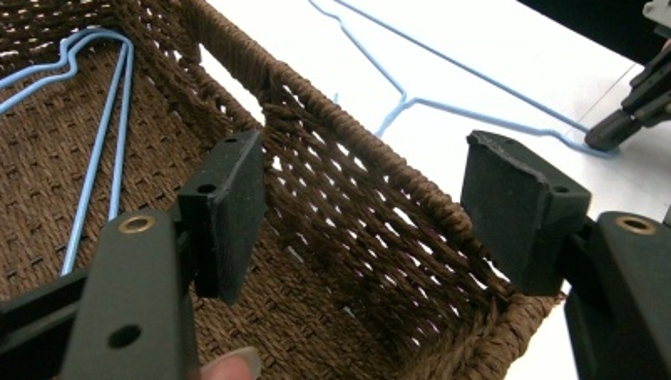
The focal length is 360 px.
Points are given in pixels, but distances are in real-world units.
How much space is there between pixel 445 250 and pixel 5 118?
312mm

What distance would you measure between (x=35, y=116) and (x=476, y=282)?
1.028ft

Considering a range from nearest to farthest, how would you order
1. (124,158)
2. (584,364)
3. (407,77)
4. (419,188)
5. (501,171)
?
1. (584,364)
2. (501,171)
3. (419,188)
4. (124,158)
5. (407,77)

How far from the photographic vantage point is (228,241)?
0.08m

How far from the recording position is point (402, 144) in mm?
319

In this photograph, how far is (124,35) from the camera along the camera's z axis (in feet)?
1.06

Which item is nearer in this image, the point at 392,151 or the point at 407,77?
the point at 392,151

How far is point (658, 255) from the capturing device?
62 millimetres

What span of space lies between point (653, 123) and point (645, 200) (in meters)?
0.07

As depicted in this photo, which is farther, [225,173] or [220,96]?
[220,96]

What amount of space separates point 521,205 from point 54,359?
98 millimetres

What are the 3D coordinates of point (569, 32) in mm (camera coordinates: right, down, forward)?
(341, -229, 518)

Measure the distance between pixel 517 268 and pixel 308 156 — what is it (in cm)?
11.9

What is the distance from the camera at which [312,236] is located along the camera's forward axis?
214 millimetres

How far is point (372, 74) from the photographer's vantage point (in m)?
0.38

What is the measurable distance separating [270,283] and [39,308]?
0.16m

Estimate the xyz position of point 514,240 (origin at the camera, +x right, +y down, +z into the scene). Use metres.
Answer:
(0.043, 0.012, 0.087)

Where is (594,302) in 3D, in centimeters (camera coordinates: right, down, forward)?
(4.9, 2.1, 6.8)

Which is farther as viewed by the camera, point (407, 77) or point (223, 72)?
point (407, 77)

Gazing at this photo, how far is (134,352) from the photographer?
0.05 meters

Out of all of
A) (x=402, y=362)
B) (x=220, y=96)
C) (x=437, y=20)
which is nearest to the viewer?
(x=402, y=362)

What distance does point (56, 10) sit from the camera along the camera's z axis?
0.965ft

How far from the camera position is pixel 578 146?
14.18 inches
